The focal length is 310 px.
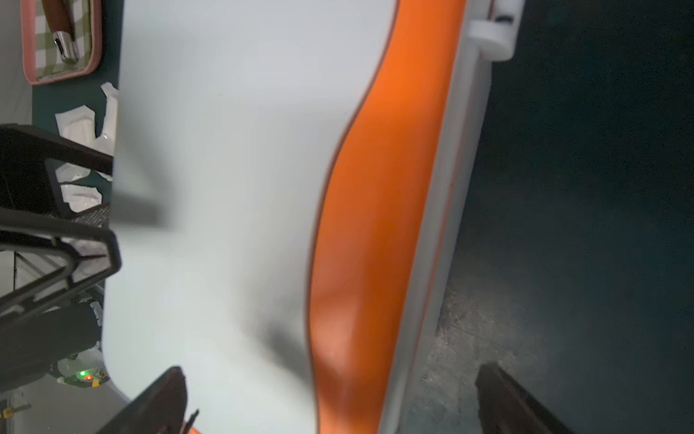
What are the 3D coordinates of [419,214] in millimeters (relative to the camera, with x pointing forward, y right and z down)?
(93, 21, -1)

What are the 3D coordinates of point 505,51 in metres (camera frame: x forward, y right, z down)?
(0.096, 0.047, -0.047)

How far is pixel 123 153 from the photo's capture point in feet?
0.464

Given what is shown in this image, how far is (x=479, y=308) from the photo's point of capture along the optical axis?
0.761 ft

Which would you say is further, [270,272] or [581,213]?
[581,213]

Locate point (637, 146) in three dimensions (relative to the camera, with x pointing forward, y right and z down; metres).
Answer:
(0.192, 0.168, -0.039)

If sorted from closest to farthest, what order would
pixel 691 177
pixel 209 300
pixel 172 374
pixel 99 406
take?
pixel 172 374 → pixel 209 300 → pixel 691 177 → pixel 99 406

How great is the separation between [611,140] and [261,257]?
215 millimetres

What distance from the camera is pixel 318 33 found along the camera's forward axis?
92 millimetres

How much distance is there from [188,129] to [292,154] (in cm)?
5.2

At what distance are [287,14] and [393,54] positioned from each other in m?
0.038

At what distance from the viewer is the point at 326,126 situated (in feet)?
0.307

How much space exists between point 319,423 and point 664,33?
25.8 centimetres

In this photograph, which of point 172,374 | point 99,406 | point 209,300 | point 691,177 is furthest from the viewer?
point 99,406

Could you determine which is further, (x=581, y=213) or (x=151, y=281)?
(x=581, y=213)

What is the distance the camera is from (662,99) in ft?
0.612

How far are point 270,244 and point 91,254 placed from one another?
0.249ft

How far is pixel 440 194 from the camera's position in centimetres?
9.6

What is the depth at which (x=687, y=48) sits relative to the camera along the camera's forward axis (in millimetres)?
181

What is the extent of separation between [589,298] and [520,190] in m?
0.074

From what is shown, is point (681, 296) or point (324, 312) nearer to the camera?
point (324, 312)

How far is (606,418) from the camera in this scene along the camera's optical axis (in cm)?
20.6

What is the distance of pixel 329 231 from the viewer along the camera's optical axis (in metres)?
0.098
